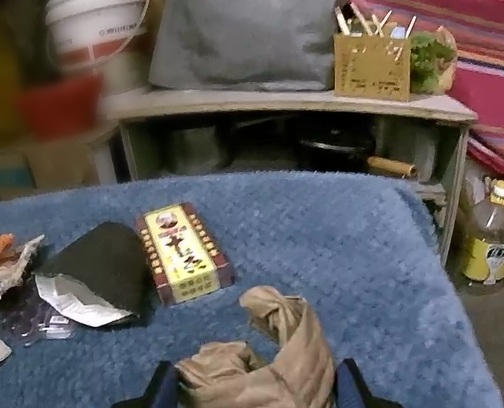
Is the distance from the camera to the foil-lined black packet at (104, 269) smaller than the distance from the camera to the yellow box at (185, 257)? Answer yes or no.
yes
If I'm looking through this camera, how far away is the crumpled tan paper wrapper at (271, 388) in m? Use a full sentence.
The distance from the camera to the crumpled tan paper wrapper at (271, 388) is 0.097m.
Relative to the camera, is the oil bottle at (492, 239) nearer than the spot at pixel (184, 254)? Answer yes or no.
no
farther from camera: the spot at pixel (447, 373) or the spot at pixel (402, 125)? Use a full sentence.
Comparing the spot at pixel (447, 373) with the spot at pixel (402, 125), the object at greater depth is the spot at pixel (402, 125).
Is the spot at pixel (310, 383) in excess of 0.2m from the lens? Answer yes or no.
no
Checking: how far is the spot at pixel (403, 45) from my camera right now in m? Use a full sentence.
The spot at pixel (403, 45) sits 0.663m from the camera.
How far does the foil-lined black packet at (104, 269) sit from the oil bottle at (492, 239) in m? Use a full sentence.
Taking depth into account, the oil bottle at (492, 239) and the foil-lined black packet at (104, 269) are 1.016m apart.
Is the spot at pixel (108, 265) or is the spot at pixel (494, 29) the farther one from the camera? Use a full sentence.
Ranking the spot at pixel (108, 265) and the spot at pixel (494, 29) by depth, the farther comes out as the spot at pixel (494, 29).
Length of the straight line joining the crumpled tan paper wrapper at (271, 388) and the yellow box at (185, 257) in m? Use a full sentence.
distance from the crumpled tan paper wrapper at (271, 388) to the yellow box at (185, 257) is roughly 0.216m
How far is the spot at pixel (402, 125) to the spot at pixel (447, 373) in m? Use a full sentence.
Between the spot at pixel (402, 125) and the spot at pixel (447, 373), the distance is 0.694m.
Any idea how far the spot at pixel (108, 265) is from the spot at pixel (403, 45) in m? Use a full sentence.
The estimated distance from the spot at pixel (403, 45) to the spot at pixel (108, 265) is 0.668m.
